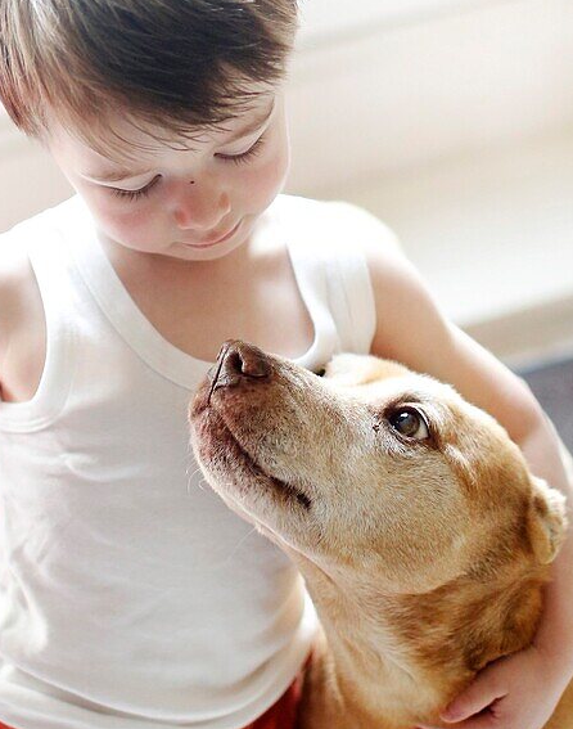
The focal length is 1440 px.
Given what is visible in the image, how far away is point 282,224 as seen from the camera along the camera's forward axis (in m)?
1.02

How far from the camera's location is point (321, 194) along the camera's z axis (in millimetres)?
1954

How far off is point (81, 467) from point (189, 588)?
11 centimetres

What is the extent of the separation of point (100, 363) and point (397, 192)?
1049mm

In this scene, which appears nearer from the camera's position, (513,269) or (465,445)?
(465,445)

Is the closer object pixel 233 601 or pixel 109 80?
pixel 109 80

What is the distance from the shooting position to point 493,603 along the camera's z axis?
0.93m

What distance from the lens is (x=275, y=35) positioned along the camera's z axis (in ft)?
2.77

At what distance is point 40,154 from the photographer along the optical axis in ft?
6.01

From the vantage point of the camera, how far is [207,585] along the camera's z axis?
995 mm

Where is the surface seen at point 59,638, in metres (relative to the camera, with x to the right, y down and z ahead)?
(-0.16, 0.19, 0.99)

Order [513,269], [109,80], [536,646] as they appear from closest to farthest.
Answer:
[109,80] → [536,646] → [513,269]

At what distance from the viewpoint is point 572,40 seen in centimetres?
191

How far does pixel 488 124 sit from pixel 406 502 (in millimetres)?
1198

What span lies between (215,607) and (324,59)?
1.02 metres

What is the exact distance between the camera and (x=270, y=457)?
83 cm

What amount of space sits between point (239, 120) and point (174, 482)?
10.3 inches

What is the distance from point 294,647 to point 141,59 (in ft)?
1.55

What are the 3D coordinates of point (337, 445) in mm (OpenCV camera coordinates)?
(30, 47, 842)

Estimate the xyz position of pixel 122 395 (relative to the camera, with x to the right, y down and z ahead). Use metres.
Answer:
(-0.11, 0.02, 0.95)

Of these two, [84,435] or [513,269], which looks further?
[513,269]

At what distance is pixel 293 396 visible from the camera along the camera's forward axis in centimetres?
83

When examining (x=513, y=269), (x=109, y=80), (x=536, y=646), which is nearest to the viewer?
(x=109, y=80)
